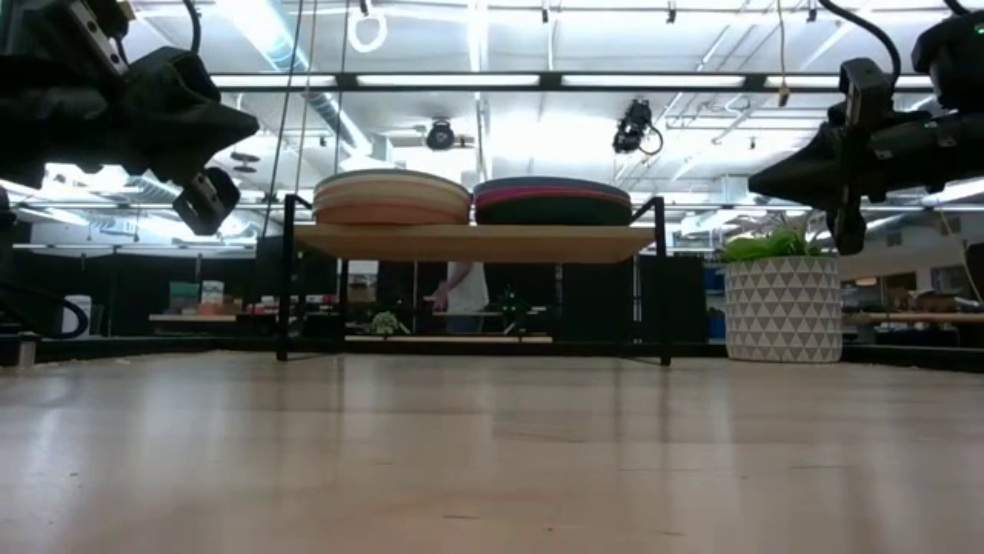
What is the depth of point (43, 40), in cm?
29.6
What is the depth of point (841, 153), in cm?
41.9
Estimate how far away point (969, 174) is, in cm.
41.5
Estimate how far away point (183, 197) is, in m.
0.41
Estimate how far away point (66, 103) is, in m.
0.35
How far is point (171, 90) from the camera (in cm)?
35.6
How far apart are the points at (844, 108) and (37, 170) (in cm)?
70.8
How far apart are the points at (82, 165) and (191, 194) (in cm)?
7.2
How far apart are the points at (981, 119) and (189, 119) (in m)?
0.60
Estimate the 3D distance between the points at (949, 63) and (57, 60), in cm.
66.0
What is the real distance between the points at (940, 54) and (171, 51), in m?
0.64
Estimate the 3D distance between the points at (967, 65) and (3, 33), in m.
0.77
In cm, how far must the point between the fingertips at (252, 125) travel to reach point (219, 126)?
2.1
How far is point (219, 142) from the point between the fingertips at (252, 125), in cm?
2.7
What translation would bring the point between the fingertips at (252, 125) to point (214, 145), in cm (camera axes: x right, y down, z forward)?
-2.8, 1.4, 0.1
